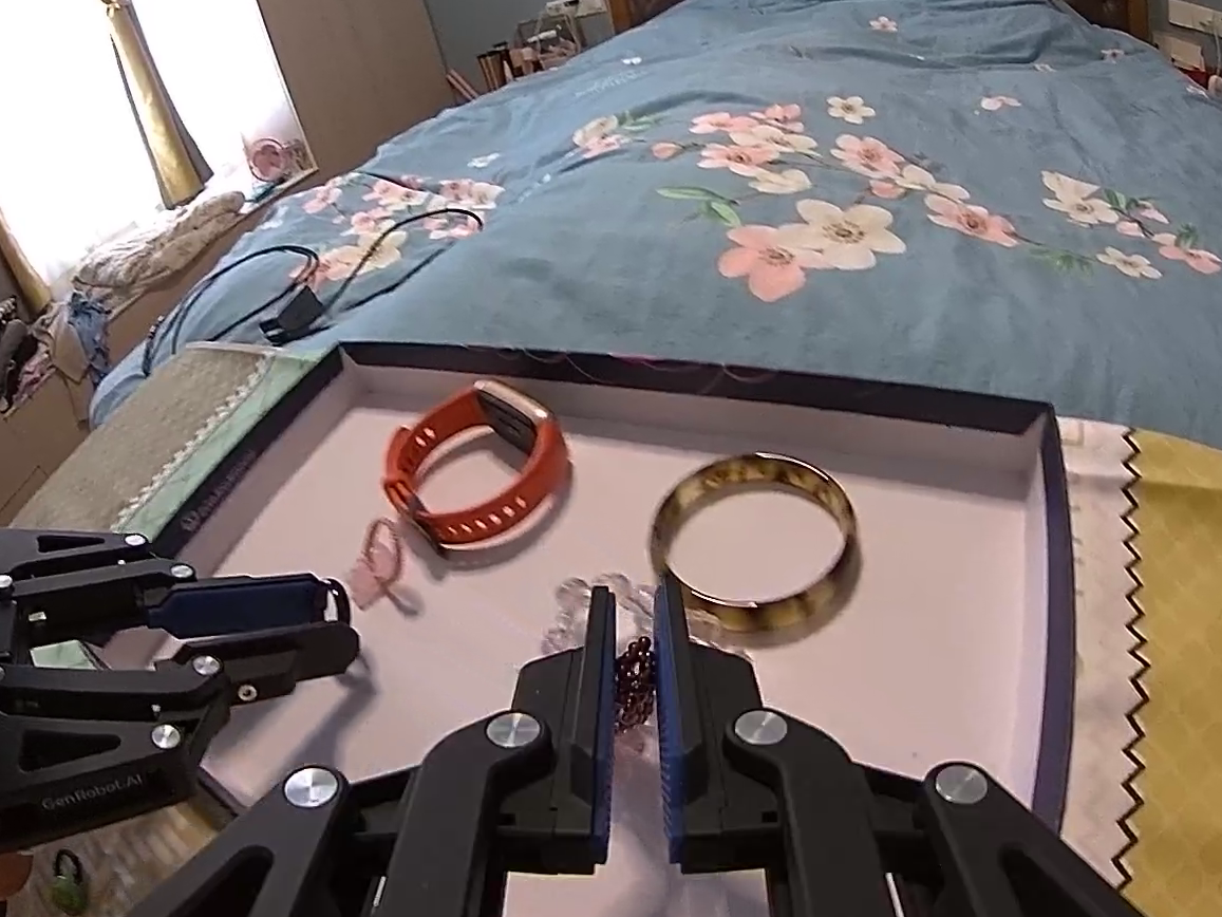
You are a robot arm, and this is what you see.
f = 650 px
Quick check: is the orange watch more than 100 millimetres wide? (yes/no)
No.
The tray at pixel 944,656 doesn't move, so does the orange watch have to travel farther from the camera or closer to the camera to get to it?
closer
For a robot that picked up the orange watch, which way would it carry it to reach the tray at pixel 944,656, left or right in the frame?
right
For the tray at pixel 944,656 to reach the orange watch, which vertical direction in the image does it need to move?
up
